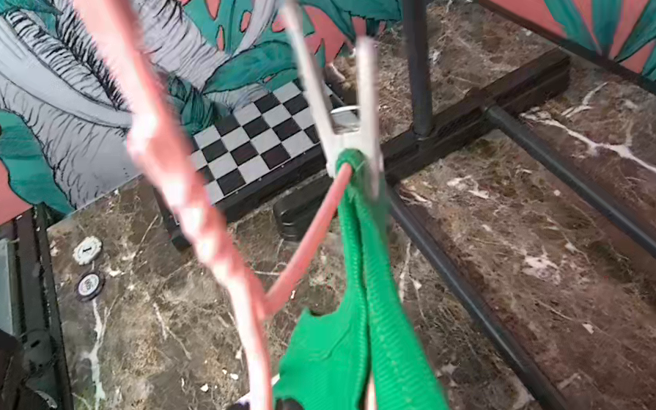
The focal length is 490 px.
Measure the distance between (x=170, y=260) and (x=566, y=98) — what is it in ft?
1.655

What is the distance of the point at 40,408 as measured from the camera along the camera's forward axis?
0.465 metres

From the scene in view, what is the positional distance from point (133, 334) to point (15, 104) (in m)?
0.317

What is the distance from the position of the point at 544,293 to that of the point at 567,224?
0.078m

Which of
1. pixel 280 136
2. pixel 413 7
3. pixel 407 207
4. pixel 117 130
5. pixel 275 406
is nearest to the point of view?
pixel 275 406

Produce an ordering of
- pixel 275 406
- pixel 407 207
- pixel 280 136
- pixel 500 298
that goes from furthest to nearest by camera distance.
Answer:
pixel 280 136 → pixel 407 207 → pixel 500 298 → pixel 275 406

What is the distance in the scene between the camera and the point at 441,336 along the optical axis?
19.16 inches

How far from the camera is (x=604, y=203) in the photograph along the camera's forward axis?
51.2cm

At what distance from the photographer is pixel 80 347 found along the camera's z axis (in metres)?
0.537

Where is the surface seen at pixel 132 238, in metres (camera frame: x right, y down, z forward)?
(-0.255, 0.039, 0.614)

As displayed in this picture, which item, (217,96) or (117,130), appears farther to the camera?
(217,96)

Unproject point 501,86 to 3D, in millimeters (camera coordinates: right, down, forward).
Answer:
(197, -132, 598)

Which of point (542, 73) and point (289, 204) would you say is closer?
point (289, 204)

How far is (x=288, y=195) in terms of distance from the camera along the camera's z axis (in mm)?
558

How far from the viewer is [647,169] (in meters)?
0.550

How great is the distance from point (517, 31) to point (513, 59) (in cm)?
5.9

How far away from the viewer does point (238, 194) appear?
0.587 meters

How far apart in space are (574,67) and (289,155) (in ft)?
1.208

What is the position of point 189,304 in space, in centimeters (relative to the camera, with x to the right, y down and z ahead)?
(-15.7, 10.2, 54.6)

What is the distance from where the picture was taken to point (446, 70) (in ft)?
2.252

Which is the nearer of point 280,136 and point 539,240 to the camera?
point 539,240

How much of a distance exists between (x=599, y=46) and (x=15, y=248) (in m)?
0.820

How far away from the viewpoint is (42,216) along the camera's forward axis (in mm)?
665
